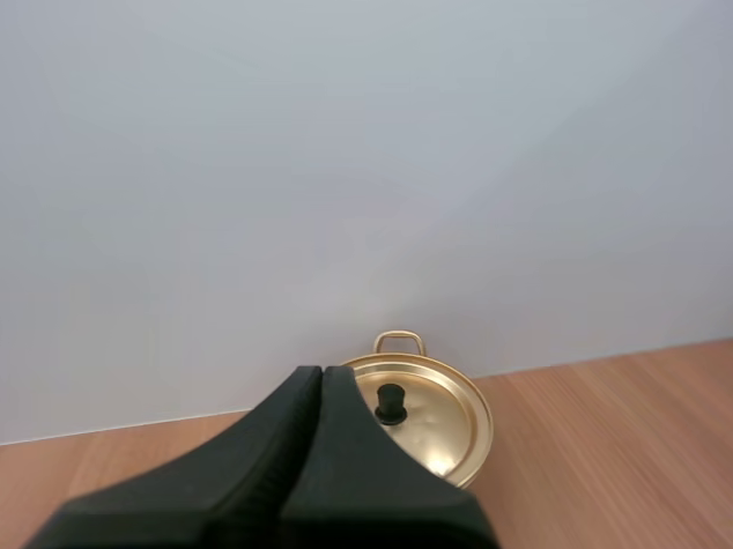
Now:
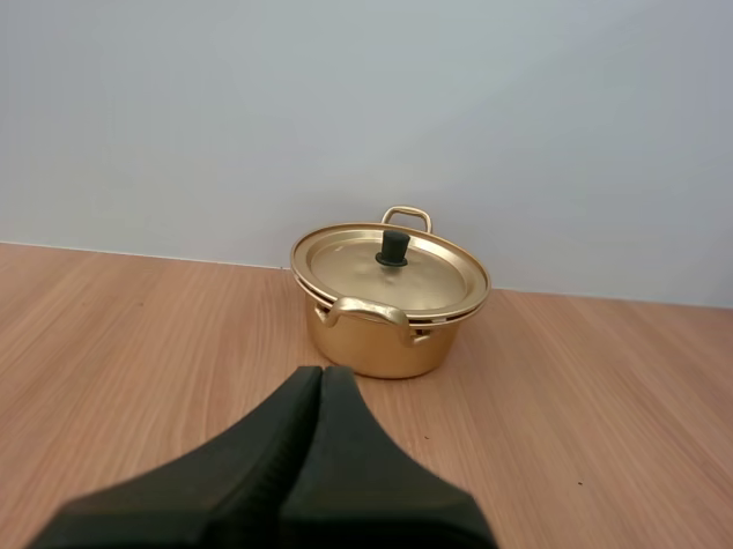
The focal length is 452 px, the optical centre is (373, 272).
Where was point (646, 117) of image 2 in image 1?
[615, 192]
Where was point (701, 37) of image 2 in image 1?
[652, 113]
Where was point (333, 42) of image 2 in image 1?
[289, 200]
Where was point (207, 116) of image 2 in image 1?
[181, 291]
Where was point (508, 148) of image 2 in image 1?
[483, 251]
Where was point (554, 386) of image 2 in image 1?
[575, 500]
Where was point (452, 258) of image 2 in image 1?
[450, 384]
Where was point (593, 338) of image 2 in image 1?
[604, 418]
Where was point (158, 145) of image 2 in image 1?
[139, 326]
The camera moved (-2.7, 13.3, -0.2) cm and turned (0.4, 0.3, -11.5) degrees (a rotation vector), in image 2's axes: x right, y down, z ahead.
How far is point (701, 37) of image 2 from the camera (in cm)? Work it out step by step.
In image 1: (652, 113)
Lens distortion: small
Without the rotation = (652, 113) rotated by (-0.4, -0.3, 11.5) degrees = (674, 175)
Shift in y = 175 − 37 = 138 px
Pixels from centre = 175 − 272 = -97 px
Depth = (focal length × move down − pixels from centre × move ahead) ÷ shift = (452 × 13.3 − (-97) × (-0.2)) ÷ 138 = (6011.6 − 19.4) ÷ 138 = 5992.2 ÷ 138 = 43.4 cm
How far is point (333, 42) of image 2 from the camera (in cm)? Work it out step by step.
In image 1: (289, 200)
Lens distortion: small
Without the rotation = (289, 200) rotated by (-0.4, -0.3, 11.5) degrees = (302, 188)
Shift in y = 188 − 42 = 146 px
Pixels from centre = 188 − 272 = -84 px
Depth = (focal length × move down − pixels from centre × move ahead) ÷ shift = (452 × 13.3 − (-84) × (-0.2)) ÷ 146 = (6011.6 − 16.8) ÷ 146 = 5994.8 ÷ 146 = 41.1 cm
